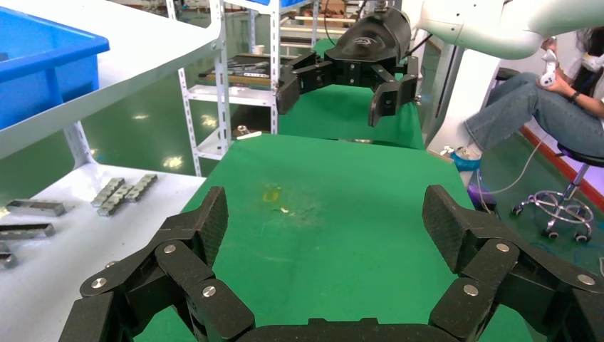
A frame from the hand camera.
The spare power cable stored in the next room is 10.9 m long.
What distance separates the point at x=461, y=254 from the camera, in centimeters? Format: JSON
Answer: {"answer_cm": 12.2}
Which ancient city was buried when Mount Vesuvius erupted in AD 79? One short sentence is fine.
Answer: Pompeii was buried by the eruption, along with nearby towns such as Herculaneum.
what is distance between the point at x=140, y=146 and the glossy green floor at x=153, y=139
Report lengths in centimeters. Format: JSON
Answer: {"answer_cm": 11.2}
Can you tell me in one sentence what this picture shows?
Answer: A robot gripper's black fingers frame a green work surface, with another robot arm, white shelving, a blue bin and a seated person around it.
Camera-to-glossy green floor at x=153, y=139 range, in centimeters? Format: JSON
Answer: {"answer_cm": 220.4}
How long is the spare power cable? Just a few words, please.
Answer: 10.9 m
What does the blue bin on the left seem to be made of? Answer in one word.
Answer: Plastic
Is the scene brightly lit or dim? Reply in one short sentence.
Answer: The scene is brightly lit, with the white surfaces looking quite bright.
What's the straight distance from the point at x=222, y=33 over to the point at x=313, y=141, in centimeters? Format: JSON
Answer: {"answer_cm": 33.0}
